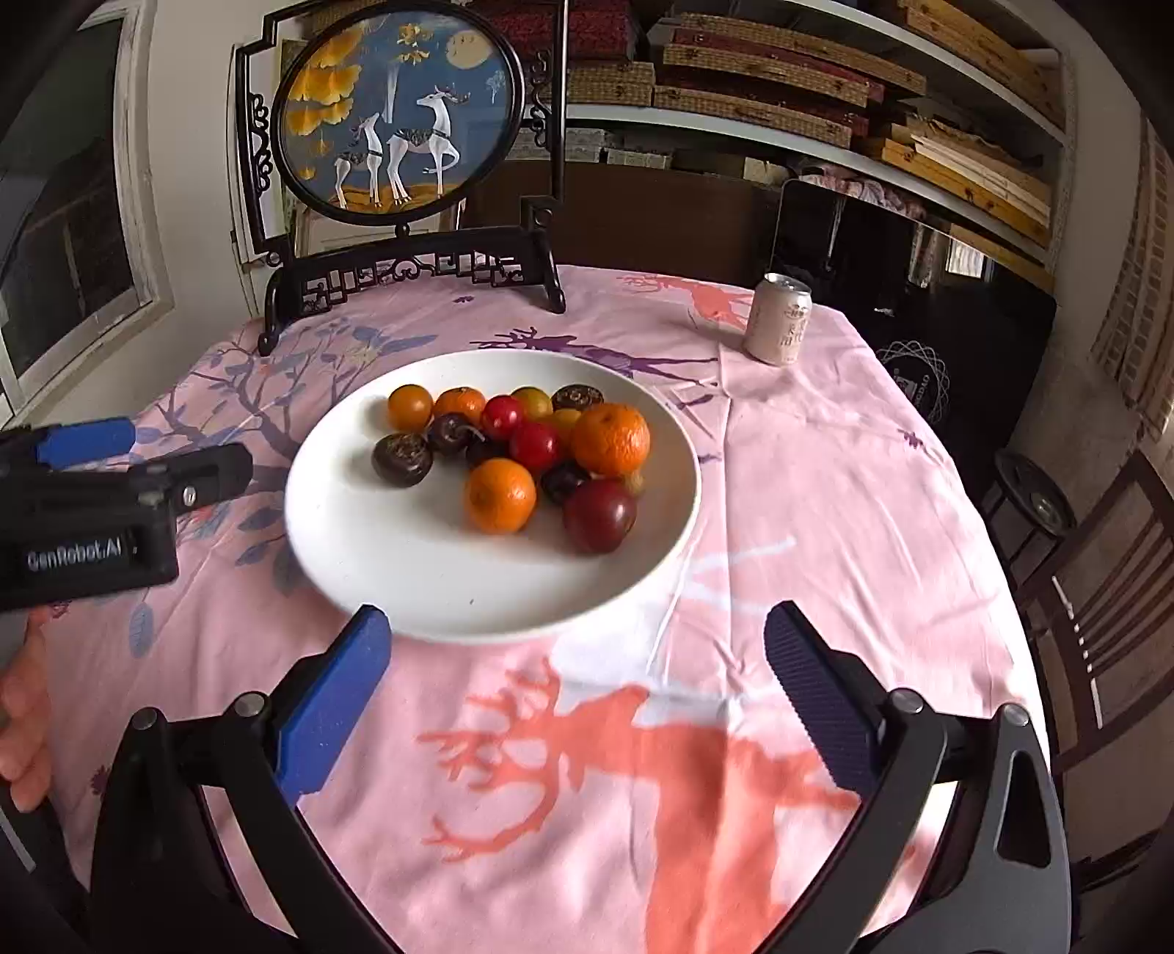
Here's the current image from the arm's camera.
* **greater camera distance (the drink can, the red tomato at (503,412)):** The drink can
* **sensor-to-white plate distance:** 24.1 cm
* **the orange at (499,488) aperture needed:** 4.0 cm
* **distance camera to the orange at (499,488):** 23.5 cm
